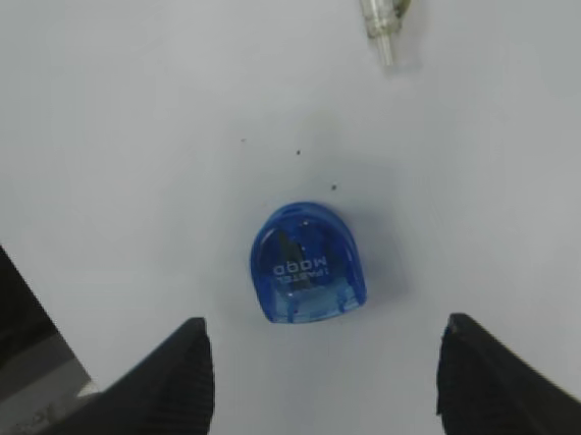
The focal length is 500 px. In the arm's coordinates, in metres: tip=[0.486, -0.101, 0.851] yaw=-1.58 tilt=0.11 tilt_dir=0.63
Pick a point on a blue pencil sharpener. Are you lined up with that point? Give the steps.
Blue pencil sharpener: pixel (307, 263)
Going straight down, the gripper lands at: (330, 256)
Gap right in the image: about -0.008 m
Gap up in the image: about -0.002 m
Image right, in the arm's axes = (cos(yaw), sin(yaw)) = (cos(-1.58), sin(-1.58)) = (-0.009, -1.000)
Image up, in the arm's axes = (-sin(yaw), cos(yaw)) = (1.000, -0.009)
Move = gap right * image right + gap up * image up = -0.008 * (-0.009, -1.000) + (-0.002) * (1.000, -0.009) = (-0.002, 0.008) m
Target = tip + move = (0.486, -0.101) + (-0.002, 0.008) = (0.484, -0.093) m
Distance to move = sqrt((-0.002)^2 + 0.008^2) = 0.008 m
Lined up (within 0.02 m)? 0.008 < 0.02, so yes
